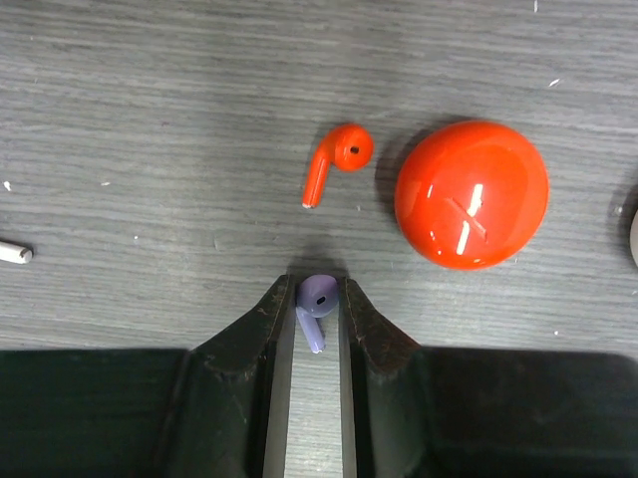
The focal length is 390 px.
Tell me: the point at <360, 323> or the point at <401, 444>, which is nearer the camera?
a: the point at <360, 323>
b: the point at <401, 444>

b: the point at <401, 444>

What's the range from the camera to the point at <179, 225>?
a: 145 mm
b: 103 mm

a: 145 mm

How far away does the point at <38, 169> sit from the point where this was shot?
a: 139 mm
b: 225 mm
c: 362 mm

a: 139 mm

